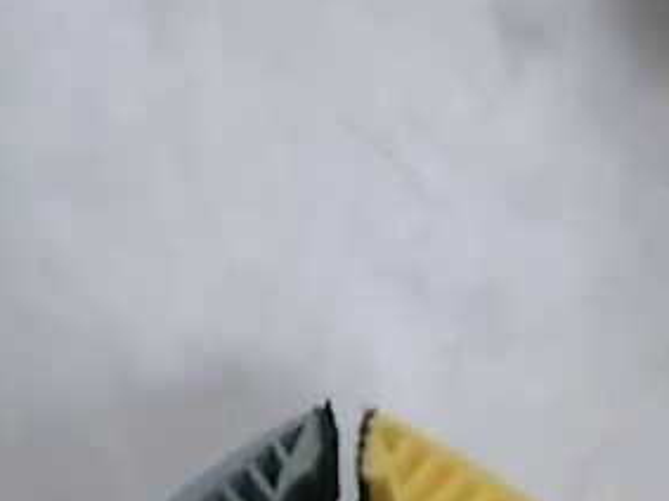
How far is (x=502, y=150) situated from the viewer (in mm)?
144

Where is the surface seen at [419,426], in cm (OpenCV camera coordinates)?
(1.1, 2.3, 14.2)

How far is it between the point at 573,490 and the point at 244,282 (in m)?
0.051

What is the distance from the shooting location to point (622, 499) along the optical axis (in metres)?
0.138

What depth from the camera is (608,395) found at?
139mm

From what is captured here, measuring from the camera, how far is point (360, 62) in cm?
14.7

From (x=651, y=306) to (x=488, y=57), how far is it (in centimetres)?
4.0

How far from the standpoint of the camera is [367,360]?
144mm

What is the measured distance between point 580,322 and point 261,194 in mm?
46

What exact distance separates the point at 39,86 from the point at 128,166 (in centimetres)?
1.7

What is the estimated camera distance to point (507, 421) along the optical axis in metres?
0.141

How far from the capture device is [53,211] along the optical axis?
15.1cm

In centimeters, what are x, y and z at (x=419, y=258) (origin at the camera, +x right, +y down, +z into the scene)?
(1.1, 0.1, 14.4)

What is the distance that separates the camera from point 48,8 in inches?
6.05

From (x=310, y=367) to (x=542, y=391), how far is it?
3.1 centimetres

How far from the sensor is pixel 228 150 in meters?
0.149

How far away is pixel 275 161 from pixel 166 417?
3.7 cm

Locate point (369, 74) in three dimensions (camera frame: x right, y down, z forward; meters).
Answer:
(0.005, -0.024, 0.147)
